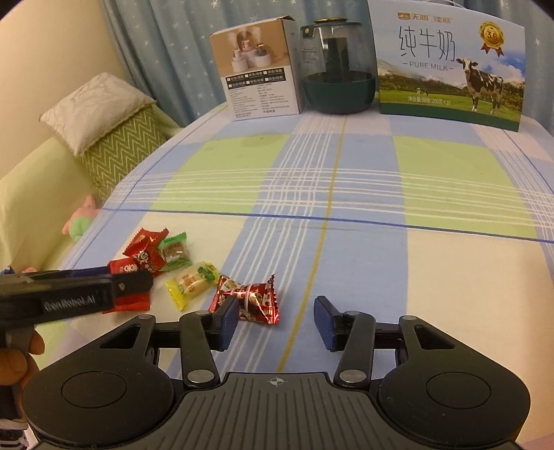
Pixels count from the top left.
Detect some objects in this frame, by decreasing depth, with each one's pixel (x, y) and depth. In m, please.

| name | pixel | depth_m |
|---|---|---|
| green patterned pillow | [108, 161] | 0.890 |
| pink plush toy | [80, 220] | 0.876 |
| white pillow | [82, 118] | 0.772 |
| brown white cardboard box | [257, 63] | 0.372 |
| dark green humidifier | [337, 78] | 0.355 |
| green wrapped candy | [173, 250] | 0.225 |
| red candy wrapper | [127, 264] | 0.205 |
| yellow wrapped candy | [195, 279] | 0.201 |
| red candy wrapper | [140, 302] | 0.191 |
| red candy wrapper | [258, 303] | 0.163 |

